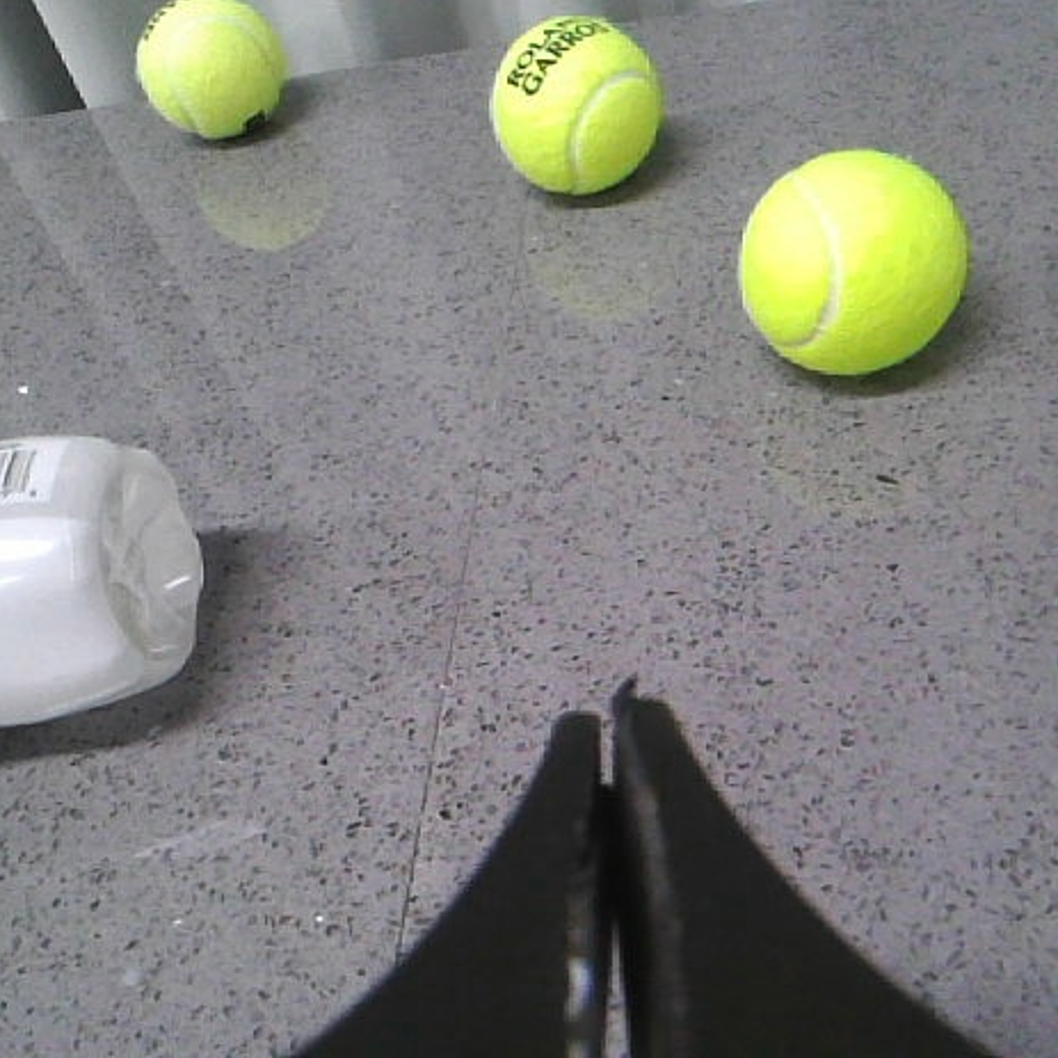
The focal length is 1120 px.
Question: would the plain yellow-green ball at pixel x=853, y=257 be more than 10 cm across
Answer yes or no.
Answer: No.

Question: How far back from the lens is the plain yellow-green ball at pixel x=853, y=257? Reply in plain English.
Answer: Along the camera's viewing axis, the plain yellow-green ball at pixel x=853, y=257 is 31.7 cm out.

